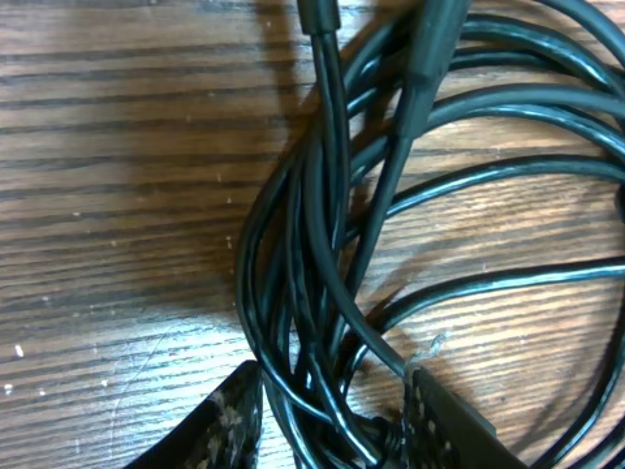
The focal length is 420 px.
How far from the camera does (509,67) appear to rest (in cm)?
9.8

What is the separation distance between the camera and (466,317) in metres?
0.120

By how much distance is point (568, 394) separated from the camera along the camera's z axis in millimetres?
139

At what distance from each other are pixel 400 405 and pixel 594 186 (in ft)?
0.279

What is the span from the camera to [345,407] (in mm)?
106

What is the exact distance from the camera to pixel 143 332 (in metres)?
0.105

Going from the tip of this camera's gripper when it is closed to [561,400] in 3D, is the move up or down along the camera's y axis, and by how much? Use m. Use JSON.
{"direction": "down", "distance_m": 0.024}

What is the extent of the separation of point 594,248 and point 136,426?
138 mm

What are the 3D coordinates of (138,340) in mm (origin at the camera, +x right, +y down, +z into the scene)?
(-42, 26, 106)

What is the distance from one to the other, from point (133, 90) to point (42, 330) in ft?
0.193

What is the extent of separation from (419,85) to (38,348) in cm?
10.3

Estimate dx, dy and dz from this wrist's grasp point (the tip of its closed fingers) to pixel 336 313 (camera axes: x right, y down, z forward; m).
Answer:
(0.000, -0.015, 0.009)

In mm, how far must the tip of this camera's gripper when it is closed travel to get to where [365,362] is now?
26

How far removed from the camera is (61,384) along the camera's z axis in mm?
106

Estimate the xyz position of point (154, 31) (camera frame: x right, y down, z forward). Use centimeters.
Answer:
(-3.1, -3.9, 8.4)

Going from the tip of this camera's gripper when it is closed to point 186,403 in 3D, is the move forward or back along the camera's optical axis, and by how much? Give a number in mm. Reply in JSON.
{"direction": "forward", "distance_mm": 19}

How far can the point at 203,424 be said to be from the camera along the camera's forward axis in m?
0.066

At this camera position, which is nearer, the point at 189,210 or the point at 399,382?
the point at 189,210

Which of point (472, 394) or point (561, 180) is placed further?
point (472, 394)

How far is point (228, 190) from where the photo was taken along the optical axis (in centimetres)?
9.7

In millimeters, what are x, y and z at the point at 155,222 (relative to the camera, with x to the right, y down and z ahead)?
(-35, -3, 96)

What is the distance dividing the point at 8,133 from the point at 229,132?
0.138 ft

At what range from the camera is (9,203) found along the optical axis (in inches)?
3.56

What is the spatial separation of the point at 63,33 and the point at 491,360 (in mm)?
136

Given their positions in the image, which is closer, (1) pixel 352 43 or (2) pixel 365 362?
(1) pixel 352 43
